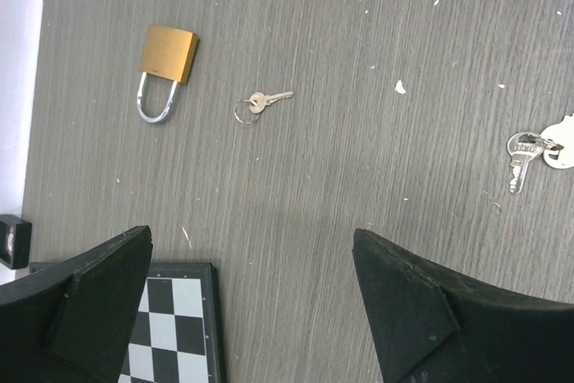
<question>Which side of the image has the brass padlock in it, left or right?</question>
<answer>Left.</answer>
<question>Viewed upside down, would the brass padlock look lower in the photo than the small silver key at (524, 148)?</question>
<answer>Yes.</answer>
<question>If a photographer sorted just the small silver key at (524, 148) and the brass padlock into near and far layers, would the brass padlock go in the background or the foreground?</question>
<answer>The background.</answer>
<question>Which thirds line could the brass padlock reach without crossing the centre of the frame: left or right?</question>
<answer>Left.</answer>
<question>Drag the small silver key at (524, 148) horizontally toward the nearest side edge of the frame. Which of its sides is at the back, right or left?</question>
<answer>Left.</answer>
